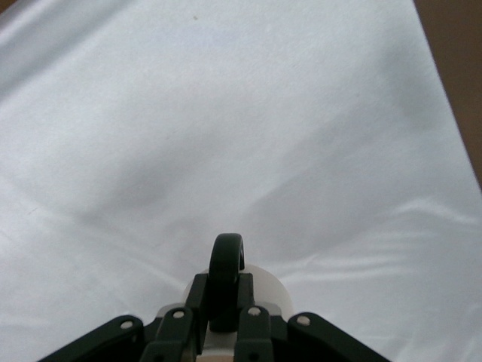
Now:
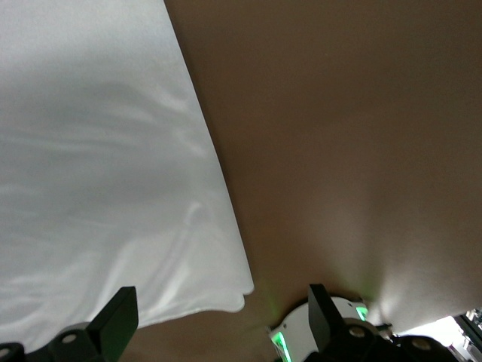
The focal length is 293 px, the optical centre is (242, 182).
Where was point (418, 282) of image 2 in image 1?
out of view
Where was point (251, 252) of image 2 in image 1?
out of view
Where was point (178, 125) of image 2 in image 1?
[449, 246]
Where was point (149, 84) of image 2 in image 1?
[426, 218]
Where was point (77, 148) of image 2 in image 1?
[356, 282]
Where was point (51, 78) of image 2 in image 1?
[344, 231]
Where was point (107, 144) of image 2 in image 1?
[382, 274]
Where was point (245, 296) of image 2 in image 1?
out of view
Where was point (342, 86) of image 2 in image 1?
out of view
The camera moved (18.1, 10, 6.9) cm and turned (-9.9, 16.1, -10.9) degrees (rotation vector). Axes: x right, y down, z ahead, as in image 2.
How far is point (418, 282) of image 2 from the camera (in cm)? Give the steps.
Same point in image 1: out of view, so can't triangulate
Depth by eye ≈ 54.5 cm
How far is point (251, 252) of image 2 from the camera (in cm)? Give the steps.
Same point in image 1: out of view, so can't triangulate
Depth by eye ≈ 42.0 cm
